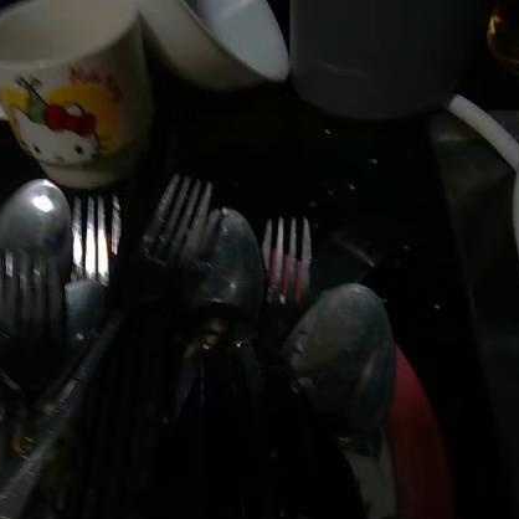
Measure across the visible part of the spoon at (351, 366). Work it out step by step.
True span ≈ 5.1 cm
Opposite edges: (317, 301), (381, 421)
Span in the image = sqrt((381 - 317)^2 + (421 - 301)^2) = 136 px
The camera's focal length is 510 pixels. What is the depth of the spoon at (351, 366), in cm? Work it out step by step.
Distance from the camera = focal length * true span / span in the image = 510 * 5.1 / 136 = 19.1 cm
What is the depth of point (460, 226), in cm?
26.5
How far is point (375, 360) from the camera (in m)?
0.175
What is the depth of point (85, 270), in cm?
22.3
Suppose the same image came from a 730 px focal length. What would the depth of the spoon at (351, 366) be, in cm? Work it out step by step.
Distance from the camera = focal length * true span / span in the image = 730 * 5.1 / 136 = 27.4 cm
